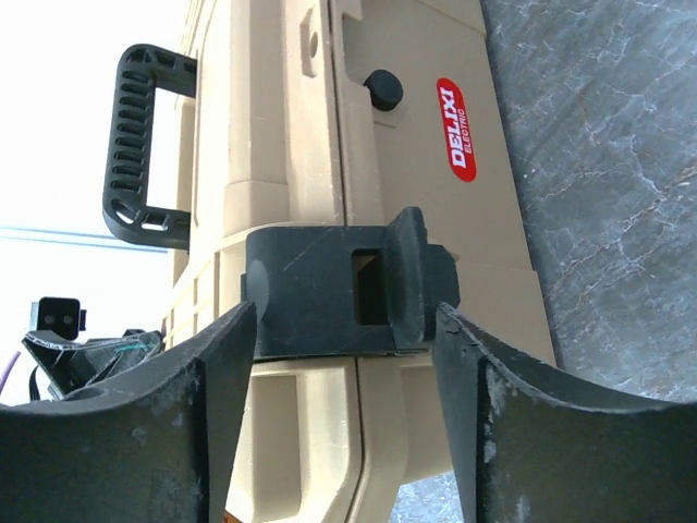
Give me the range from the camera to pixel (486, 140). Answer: 0.30 metres
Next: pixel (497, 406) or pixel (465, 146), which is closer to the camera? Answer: pixel (497, 406)
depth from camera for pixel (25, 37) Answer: 0.51 metres
